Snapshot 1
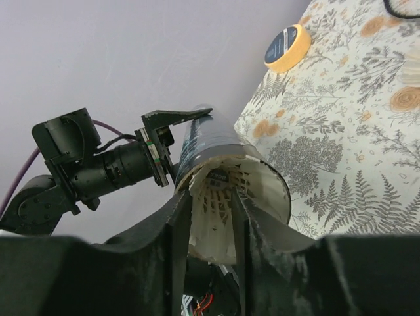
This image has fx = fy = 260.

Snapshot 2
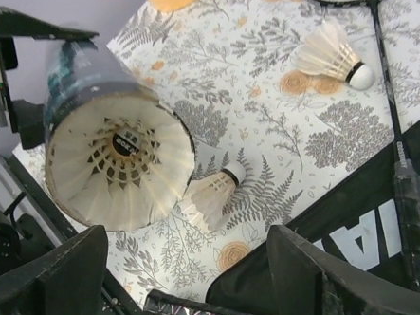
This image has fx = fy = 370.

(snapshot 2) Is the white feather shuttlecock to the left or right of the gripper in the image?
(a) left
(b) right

a

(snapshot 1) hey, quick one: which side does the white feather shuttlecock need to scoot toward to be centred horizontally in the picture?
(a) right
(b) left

b

